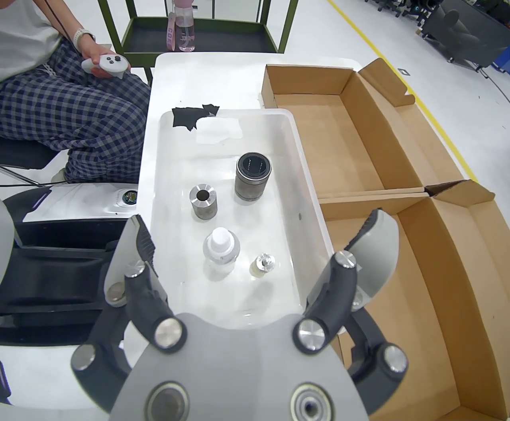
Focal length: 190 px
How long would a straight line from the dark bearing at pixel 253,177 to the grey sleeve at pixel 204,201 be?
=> ~7.7 centimetres
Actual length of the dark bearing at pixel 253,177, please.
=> ~8.1 centimetres
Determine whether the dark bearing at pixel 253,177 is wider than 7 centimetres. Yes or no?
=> No
